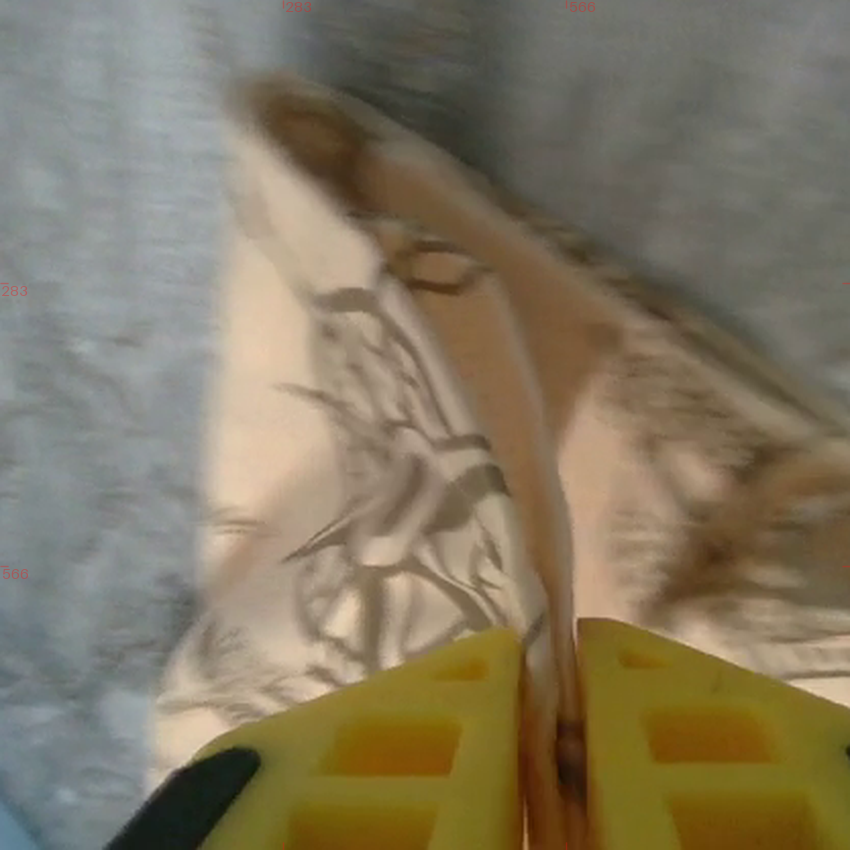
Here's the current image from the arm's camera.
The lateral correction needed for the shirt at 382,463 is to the left.
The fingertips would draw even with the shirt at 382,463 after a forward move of 3.2 inches.
